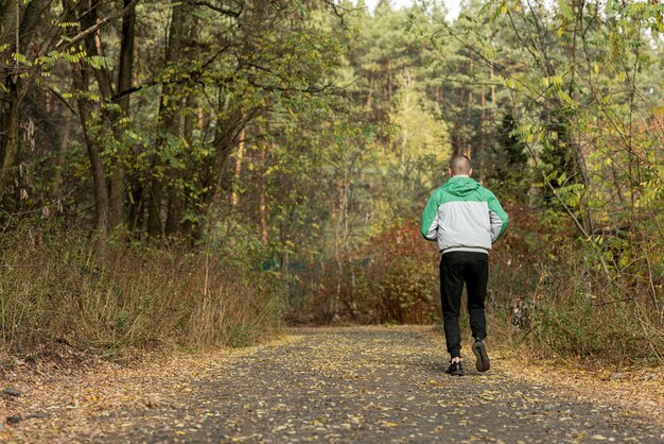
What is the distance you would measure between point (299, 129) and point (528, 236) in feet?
23.0

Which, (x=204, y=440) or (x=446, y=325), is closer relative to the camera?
(x=204, y=440)

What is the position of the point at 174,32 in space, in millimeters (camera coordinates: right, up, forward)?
(-3085, 3708, 15430)

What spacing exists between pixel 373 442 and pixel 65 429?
1.77 metres

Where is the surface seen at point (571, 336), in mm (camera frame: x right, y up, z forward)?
(2445, -1166, 8055)

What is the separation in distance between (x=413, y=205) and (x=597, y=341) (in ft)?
85.5

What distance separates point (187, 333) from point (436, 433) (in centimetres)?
581

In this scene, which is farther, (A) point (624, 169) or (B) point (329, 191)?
(B) point (329, 191)

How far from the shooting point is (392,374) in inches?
291

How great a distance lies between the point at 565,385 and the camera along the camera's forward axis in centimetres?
669

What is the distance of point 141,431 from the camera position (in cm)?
442

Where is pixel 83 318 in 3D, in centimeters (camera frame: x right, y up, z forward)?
(-235, -91, 743)

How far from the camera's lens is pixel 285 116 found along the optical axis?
16.2 meters

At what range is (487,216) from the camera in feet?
24.8

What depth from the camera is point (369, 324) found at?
24.1 m

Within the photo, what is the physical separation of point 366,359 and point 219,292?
2.92 m

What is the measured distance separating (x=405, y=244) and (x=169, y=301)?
15.9 metres

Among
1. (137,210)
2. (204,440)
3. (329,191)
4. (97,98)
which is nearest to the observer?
(204,440)

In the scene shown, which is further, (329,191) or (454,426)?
(329,191)

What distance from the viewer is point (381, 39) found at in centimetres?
4981

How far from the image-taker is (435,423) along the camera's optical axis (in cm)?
481

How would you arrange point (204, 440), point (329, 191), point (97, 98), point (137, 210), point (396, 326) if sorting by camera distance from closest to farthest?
point (204, 440)
point (97, 98)
point (137, 210)
point (396, 326)
point (329, 191)

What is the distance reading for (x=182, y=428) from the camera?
4547mm
